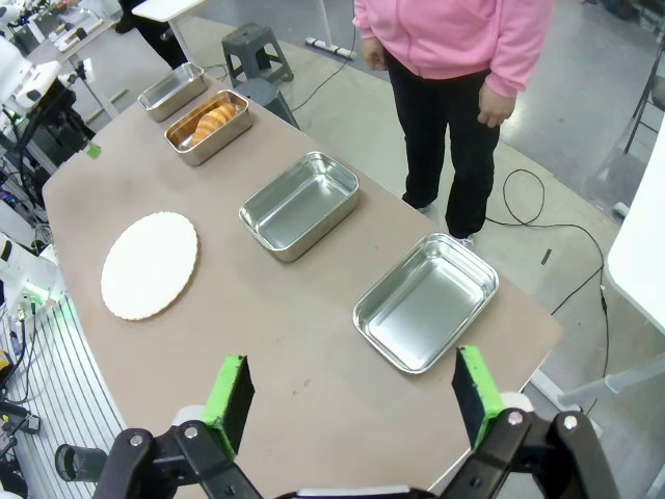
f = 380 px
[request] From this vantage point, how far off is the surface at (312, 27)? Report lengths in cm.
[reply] Close to 266.1 cm.
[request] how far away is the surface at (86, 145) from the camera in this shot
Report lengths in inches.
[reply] It's roughly 22.2 in from the lens.
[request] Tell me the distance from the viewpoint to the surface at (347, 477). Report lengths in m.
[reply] I'd estimate 0.430 m.
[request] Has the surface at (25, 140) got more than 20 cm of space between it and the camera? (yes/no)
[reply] Yes.
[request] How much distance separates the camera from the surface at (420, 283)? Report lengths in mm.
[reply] I'd say 542 mm.
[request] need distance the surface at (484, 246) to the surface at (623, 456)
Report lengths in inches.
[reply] Looks like 41.7 in.
